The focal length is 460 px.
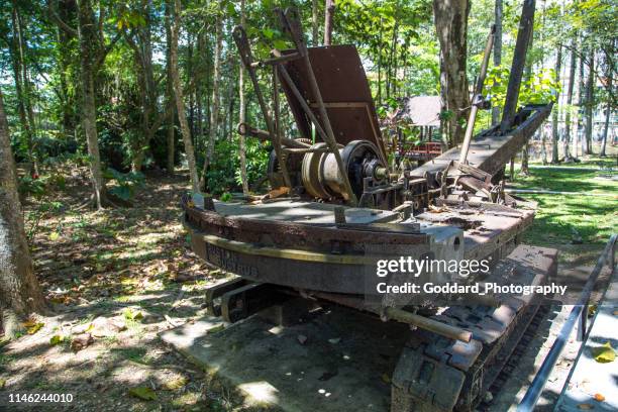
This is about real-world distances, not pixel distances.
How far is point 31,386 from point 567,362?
422cm

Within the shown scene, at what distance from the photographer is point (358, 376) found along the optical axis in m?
3.60

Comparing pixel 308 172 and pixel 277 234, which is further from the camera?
pixel 308 172

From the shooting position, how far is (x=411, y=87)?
3628 centimetres

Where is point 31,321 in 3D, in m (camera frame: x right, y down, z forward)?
(-2.69, 1.12, 4.49)

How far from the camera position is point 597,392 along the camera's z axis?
3.27 m

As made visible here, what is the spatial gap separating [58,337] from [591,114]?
123ft

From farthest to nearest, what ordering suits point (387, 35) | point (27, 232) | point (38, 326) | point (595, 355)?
point (387, 35) > point (27, 232) > point (38, 326) > point (595, 355)

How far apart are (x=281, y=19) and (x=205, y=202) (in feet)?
4.81

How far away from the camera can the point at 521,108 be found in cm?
724

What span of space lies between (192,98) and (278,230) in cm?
1695

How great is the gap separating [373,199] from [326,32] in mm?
5543

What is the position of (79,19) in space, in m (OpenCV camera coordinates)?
(-4.67, -3.79, 9.42)

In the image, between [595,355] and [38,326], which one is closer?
[595,355]

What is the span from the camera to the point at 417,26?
1363cm

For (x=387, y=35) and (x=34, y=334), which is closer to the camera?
(x=34, y=334)

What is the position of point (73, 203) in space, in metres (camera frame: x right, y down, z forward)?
(-5.61, -0.06, 11.01)

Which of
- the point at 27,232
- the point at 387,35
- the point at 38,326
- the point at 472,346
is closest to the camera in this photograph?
the point at 472,346

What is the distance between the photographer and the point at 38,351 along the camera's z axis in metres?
4.04

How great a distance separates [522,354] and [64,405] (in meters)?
3.55

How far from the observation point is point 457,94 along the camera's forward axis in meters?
7.45

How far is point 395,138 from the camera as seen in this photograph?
7578mm

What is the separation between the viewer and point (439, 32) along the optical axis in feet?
23.9
